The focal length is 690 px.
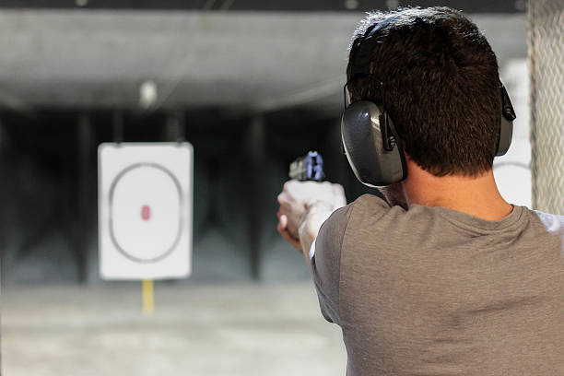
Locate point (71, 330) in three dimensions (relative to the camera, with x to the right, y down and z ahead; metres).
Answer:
(-1.32, 0.89, 4.34)

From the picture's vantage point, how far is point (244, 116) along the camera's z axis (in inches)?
248

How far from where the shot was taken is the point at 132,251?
4.78 m

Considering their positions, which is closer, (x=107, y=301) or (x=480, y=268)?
(x=480, y=268)

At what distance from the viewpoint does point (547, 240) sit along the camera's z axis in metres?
0.52

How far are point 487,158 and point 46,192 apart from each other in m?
6.31

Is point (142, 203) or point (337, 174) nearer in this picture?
point (142, 203)

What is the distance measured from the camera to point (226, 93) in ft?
19.1

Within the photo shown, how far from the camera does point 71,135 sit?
639 cm

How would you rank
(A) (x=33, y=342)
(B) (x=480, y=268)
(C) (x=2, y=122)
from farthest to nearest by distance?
1. (C) (x=2, y=122)
2. (A) (x=33, y=342)
3. (B) (x=480, y=268)

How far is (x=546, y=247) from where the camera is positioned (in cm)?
52

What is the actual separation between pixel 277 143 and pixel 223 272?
128cm

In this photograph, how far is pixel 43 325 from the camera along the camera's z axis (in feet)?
14.6

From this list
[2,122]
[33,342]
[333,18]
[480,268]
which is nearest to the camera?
[480,268]

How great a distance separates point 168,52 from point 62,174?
2.11 meters

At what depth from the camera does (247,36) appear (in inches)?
195

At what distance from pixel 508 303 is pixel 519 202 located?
0.94 metres

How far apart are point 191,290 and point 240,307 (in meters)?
0.99

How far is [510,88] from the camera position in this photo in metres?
4.55

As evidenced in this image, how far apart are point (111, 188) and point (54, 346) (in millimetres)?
1250

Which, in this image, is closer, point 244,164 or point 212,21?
point 212,21

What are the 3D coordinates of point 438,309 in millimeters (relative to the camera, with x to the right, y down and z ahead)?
(114, 88, 504)

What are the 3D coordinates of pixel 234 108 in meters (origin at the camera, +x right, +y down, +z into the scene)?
(-0.43, -0.72, 6.21)
